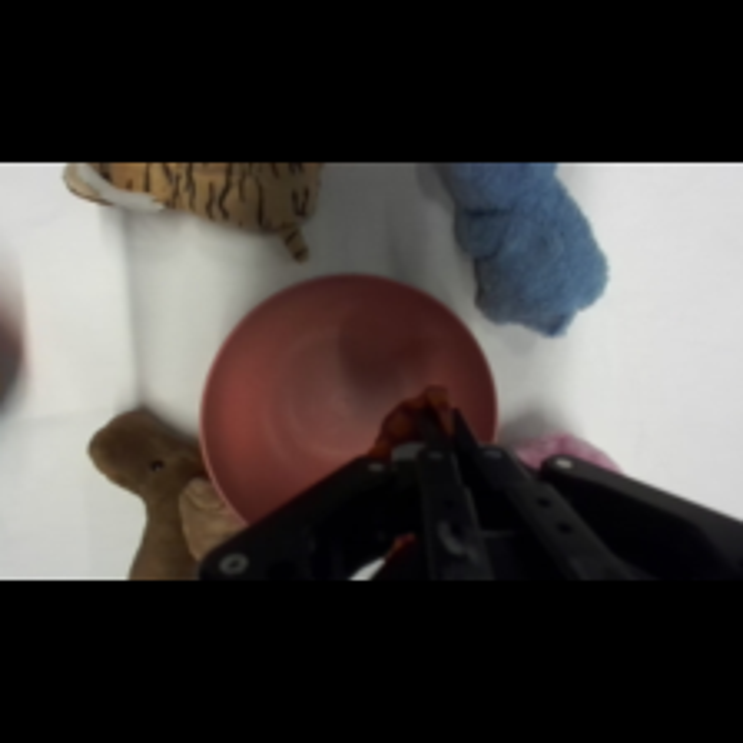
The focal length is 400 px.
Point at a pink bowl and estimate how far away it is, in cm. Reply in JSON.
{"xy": [306, 386], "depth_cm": 28.5}
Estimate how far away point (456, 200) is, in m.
0.250
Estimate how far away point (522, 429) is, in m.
0.317
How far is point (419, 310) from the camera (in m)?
0.245
